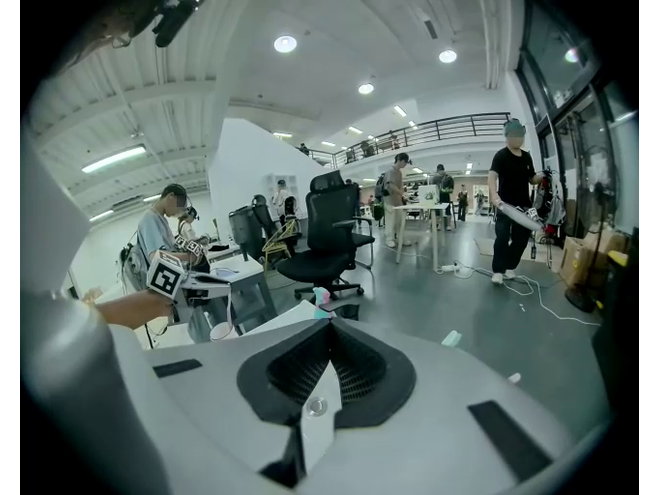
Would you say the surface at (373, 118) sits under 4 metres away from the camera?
no

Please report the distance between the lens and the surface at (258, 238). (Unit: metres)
Its depth is about 2.42 metres.

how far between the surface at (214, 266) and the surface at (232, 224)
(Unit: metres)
Straight line: 1.58 metres.

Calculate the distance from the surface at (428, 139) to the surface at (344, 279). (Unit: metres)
approx 5.85 metres

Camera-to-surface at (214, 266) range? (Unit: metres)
Somewhere near 1.19 metres.

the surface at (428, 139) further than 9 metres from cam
no

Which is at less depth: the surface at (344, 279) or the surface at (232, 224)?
That's the surface at (344, 279).

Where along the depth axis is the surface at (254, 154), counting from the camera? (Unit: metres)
About 3.02 metres.

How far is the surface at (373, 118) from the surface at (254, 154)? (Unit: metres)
Roughly 5.66 metres in a straight line.

